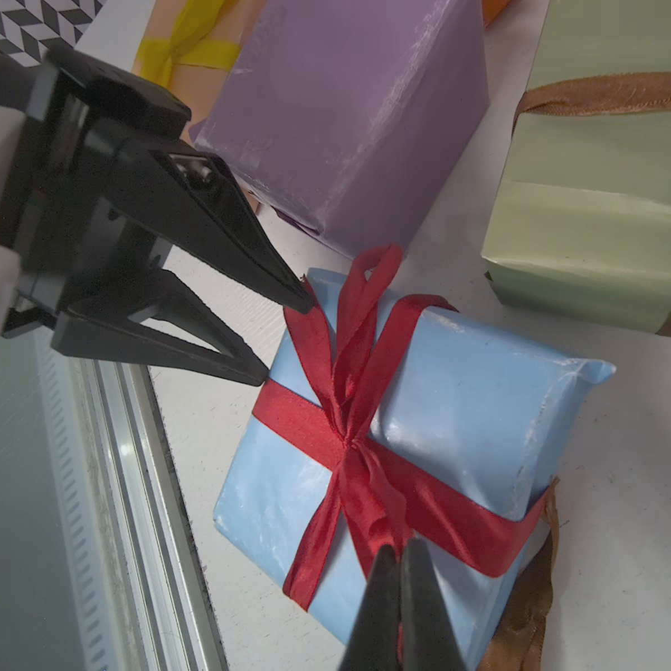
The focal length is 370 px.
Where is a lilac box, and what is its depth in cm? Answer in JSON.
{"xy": [354, 116], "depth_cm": 19.1}
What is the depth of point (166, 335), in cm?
16.5
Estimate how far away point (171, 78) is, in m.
0.290
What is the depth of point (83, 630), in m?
0.304
